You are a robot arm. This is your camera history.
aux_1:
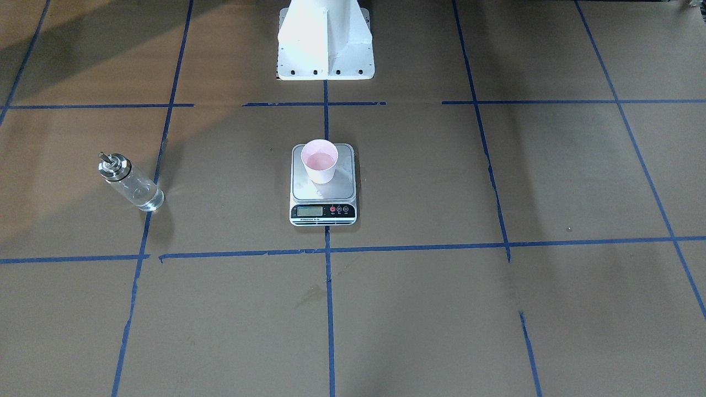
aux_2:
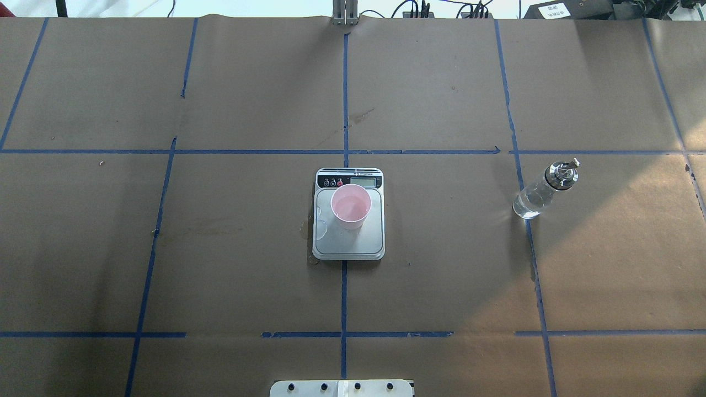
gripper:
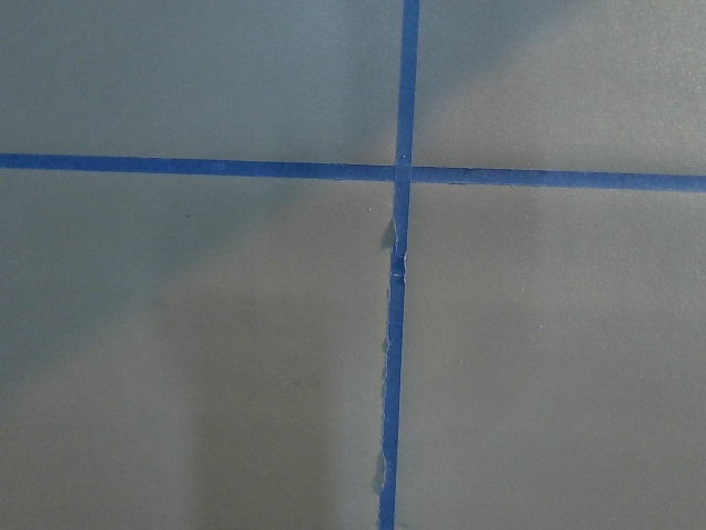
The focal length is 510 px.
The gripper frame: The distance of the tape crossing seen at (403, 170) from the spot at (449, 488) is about 20.8 cm.
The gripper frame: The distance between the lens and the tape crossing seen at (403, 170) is 33.1 cm.
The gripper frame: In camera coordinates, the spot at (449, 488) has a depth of 33.1 cm.
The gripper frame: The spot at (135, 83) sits 33.9 cm from the camera.
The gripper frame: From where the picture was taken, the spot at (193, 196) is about 33.8 cm away.
